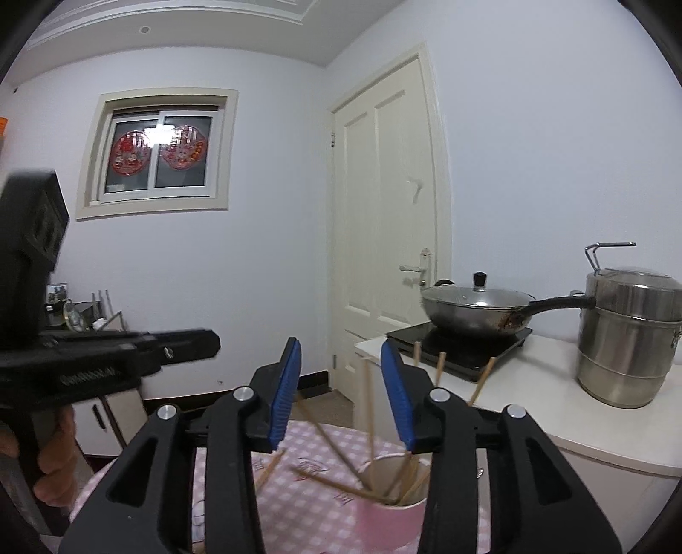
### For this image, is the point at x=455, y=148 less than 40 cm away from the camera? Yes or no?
no

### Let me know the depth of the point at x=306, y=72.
roughly 160.8 cm

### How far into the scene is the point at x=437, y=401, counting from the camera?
roughly 7.2 cm

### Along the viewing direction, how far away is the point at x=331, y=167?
roughly 169.4 cm

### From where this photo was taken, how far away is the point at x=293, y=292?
roughly 172.8 cm

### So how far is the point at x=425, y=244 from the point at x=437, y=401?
roughly 108.2 cm

